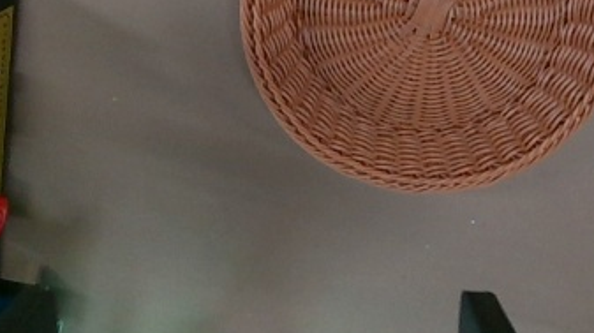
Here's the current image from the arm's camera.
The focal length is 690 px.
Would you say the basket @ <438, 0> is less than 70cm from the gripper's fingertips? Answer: yes
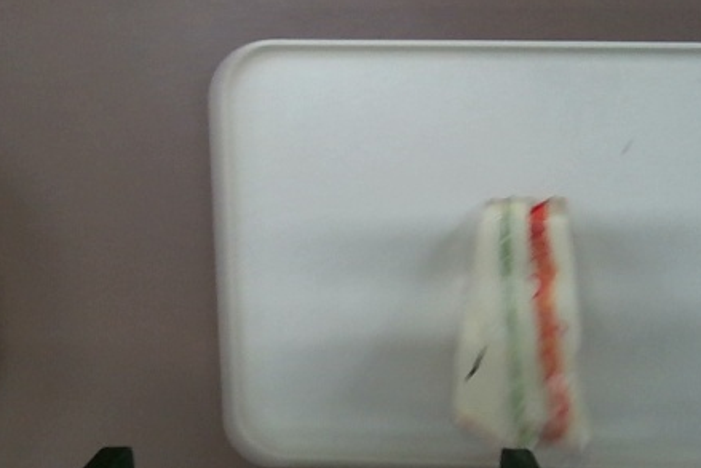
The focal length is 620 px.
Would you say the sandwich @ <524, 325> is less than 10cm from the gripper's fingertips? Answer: no
